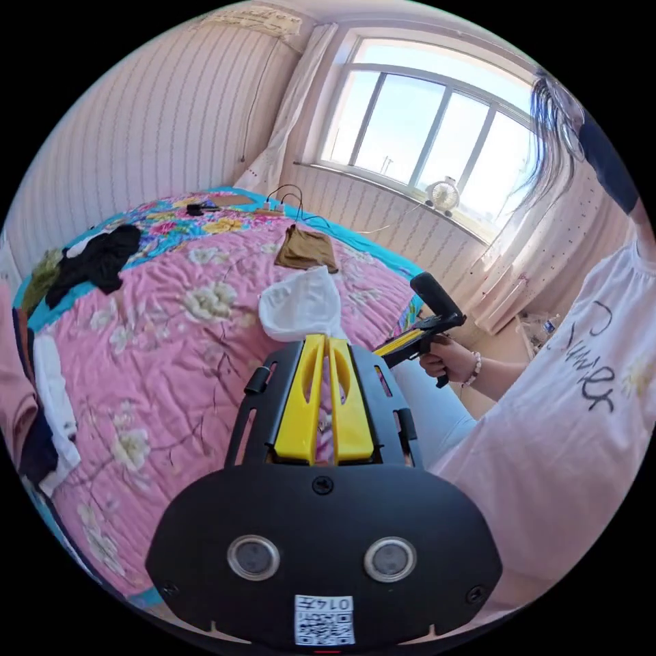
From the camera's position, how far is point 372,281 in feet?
2.36

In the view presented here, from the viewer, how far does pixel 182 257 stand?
511 mm

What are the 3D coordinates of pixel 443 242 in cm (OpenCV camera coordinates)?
(85.4, -69.1, 120.7)

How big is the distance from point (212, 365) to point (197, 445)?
16.0 centimetres

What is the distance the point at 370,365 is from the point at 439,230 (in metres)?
1.55

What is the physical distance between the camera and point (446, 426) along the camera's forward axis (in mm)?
324

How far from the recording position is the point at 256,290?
0.52 metres

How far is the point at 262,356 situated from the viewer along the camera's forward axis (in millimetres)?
387

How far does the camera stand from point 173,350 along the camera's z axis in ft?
1.10

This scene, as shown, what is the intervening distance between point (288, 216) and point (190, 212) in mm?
587

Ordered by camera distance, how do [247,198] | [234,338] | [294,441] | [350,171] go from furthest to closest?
1. [350,171]
2. [247,198]
3. [234,338]
4. [294,441]

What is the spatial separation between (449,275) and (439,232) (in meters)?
0.34

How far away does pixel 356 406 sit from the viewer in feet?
0.25

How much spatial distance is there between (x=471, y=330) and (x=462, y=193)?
1.10 meters

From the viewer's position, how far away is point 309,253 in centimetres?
73.4

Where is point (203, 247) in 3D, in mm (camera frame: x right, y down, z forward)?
(-469, -321, 578)

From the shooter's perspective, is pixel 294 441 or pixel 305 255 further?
pixel 305 255

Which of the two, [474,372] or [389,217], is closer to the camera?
[474,372]

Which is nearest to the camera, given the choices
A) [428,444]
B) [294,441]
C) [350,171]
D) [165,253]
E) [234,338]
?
[294,441]

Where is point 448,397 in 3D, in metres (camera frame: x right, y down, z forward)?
(0.273, 0.144, 0.382)

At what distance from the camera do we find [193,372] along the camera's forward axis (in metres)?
0.32

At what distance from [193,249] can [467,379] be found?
87.4 cm
